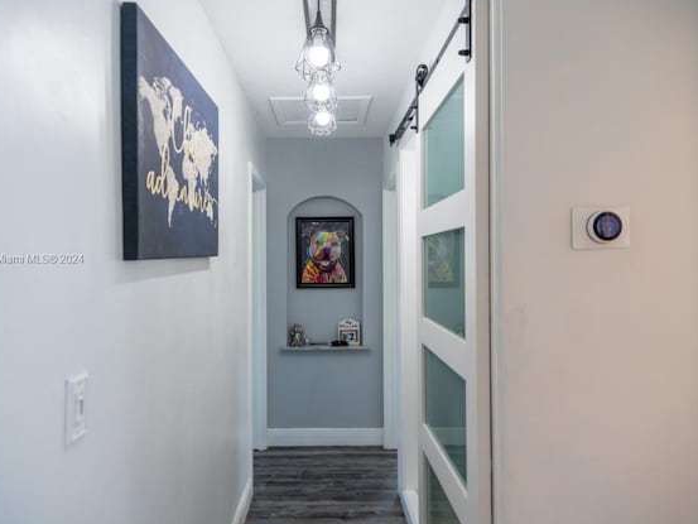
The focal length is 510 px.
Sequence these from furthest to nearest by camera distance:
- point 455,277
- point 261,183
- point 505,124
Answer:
point 261,183 → point 455,277 → point 505,124

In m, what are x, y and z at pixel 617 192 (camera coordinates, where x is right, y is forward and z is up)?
(0.67, 1.32, 0.17)

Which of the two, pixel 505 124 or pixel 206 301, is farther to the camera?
pixel 206 301

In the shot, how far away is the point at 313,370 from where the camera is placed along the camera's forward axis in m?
3.93

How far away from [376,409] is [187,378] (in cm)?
247

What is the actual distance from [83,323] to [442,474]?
4.32ft

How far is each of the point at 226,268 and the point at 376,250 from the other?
1.72 meters

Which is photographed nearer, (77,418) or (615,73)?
(77,418)

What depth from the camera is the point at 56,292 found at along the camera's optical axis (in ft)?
2.89

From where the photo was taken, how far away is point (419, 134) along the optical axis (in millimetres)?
2176

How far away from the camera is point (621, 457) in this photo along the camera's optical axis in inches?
52.1

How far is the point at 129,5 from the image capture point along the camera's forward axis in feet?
3.80

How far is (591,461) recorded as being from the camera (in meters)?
1.32

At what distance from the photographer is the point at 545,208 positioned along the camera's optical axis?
131cm

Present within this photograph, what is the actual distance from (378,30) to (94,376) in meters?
1.75

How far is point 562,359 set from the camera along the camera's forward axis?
1.31m

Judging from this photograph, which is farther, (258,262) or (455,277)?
(258,262)

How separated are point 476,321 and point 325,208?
2.69m

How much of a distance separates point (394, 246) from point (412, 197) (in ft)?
2.74

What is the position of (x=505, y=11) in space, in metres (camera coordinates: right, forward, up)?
(0.39, 1.31, 0.63)

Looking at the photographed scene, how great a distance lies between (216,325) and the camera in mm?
2180

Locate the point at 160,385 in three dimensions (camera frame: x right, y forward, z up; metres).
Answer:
(-0.54, 1.44, -0.35)

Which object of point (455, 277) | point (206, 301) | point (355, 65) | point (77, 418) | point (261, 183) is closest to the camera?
point (77, 418)
